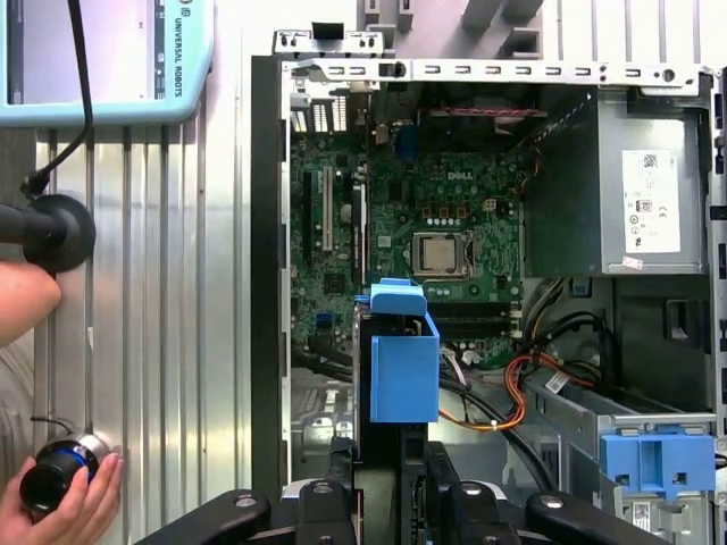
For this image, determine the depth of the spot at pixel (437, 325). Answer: 18.3 in
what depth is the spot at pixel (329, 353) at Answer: 15.8 in
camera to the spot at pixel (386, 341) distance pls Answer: 5.1 in
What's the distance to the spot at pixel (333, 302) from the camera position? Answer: 18.3 in
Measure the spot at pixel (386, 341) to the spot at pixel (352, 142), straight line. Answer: 14.8 in
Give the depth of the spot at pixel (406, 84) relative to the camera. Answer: 12.7 in
